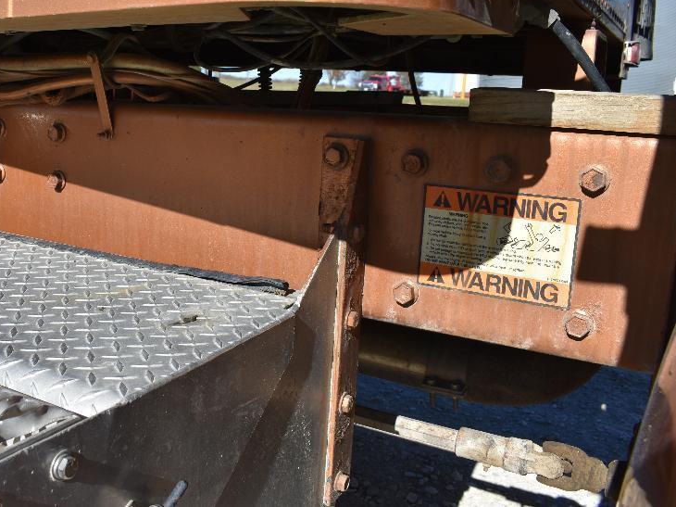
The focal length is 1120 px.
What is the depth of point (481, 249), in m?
1.164
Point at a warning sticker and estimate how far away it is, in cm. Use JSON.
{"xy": [500, 245], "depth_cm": 115.5}
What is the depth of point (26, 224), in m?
1.540
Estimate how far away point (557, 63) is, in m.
1.409
